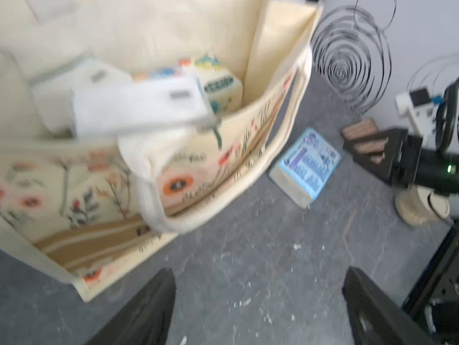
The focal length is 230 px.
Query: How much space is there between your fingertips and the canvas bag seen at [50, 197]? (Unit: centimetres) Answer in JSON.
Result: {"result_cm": 15.4}
